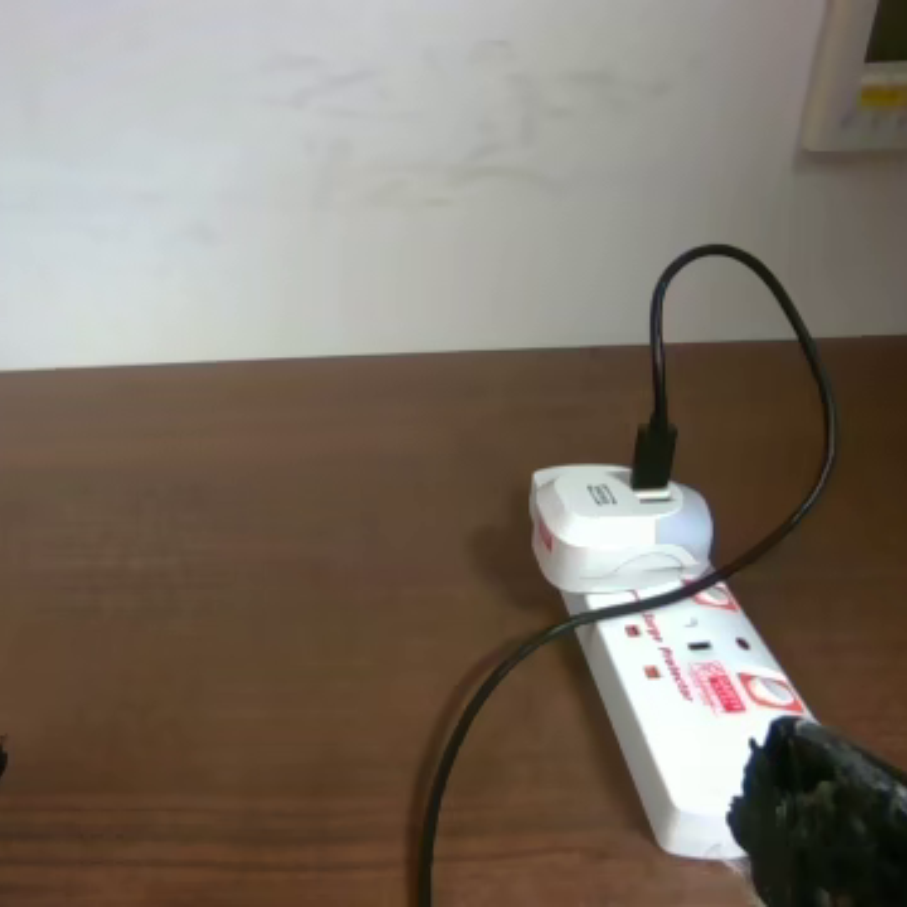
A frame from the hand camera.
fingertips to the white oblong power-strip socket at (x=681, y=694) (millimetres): 231
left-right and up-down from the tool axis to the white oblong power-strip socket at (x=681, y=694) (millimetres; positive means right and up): (110, -129)
